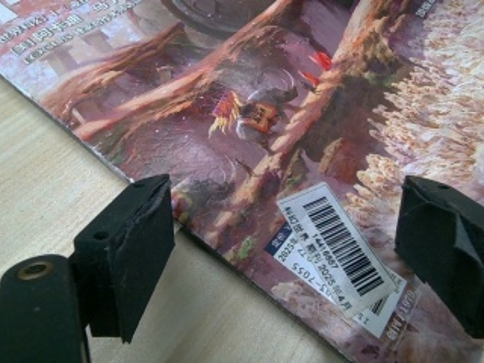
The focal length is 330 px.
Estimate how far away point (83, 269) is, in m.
0.061
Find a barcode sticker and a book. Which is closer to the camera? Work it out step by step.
Barcode sticker: pixel (348, 266), depth ≈ 9.9 cm
Book: pixel (266, 99), depth ≈ 12.9 cm
Compare the depths: 9.9 < 12.9
Answer: barcode sticker
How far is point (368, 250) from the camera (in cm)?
10.2
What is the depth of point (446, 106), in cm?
13.7
